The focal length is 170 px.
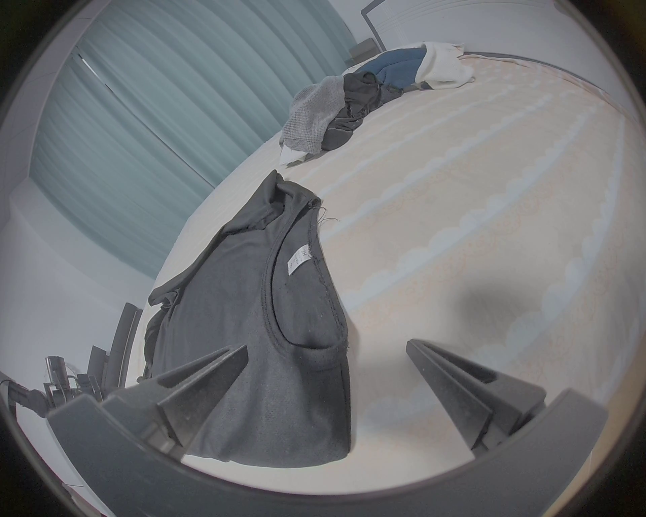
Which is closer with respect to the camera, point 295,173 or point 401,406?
point 401,406

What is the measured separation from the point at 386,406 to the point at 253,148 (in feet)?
5.315

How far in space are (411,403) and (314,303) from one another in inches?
3.73

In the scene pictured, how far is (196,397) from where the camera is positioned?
0.046m

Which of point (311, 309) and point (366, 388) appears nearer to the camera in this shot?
point (366, 388)

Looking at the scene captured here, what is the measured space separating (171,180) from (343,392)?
1.873m

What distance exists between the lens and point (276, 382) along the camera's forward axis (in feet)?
0.361

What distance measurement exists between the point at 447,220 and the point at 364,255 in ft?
0.230

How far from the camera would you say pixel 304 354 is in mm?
106

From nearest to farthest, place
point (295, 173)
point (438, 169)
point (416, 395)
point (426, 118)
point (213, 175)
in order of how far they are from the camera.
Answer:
point (416, 395) → point (438, 169) → point (426, 118) → point (295, 173) → point (213, 175)

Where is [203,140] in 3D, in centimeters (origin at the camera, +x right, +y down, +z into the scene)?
(-94.5, -93.3, 104.3)

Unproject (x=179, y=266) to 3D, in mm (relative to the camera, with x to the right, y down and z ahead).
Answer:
(-491, 27, 497)

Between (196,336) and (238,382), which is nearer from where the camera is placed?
(238,382)

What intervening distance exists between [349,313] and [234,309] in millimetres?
142

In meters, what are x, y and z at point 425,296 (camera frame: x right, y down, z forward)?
(0.063, 0.023, 0.096)

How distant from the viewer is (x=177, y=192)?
1.235 m

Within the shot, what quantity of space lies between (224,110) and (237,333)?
156.2cm

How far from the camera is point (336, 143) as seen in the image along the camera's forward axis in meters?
0.279

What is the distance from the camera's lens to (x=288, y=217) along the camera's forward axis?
8.61 inches

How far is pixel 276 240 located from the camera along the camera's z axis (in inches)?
8.32

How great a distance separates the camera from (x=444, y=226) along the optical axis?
0.111 metres

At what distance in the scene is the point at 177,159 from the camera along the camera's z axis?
41.52 inches

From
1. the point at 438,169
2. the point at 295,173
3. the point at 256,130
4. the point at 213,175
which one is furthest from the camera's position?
the point at 213,175
